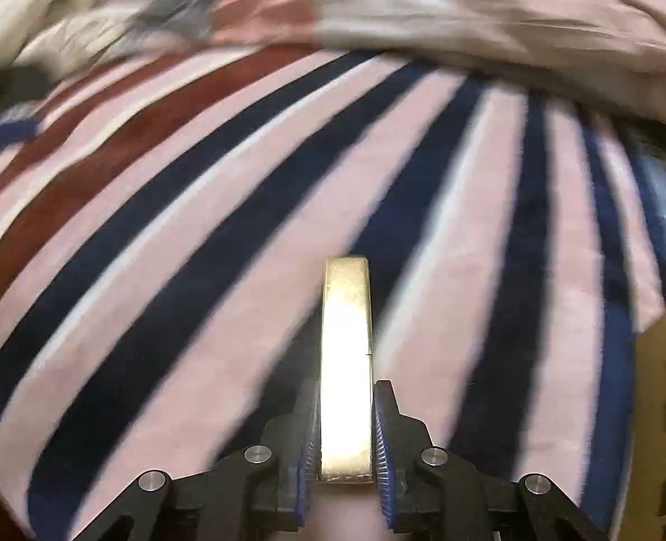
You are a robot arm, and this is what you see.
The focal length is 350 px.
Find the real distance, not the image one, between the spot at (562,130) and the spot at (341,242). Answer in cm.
My estimate is 28.1 cm.
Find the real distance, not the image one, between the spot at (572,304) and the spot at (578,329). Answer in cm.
My estimate is 1.5 cm.
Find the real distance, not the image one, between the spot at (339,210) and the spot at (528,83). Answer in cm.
My estimate is 36.6 cm.
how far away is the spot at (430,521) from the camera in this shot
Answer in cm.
Its depth is about 5.8 cm.
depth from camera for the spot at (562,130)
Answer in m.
The spot at (562,130) sits about 0.270 m away.
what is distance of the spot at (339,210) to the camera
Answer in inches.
Depth: 7.0 in.
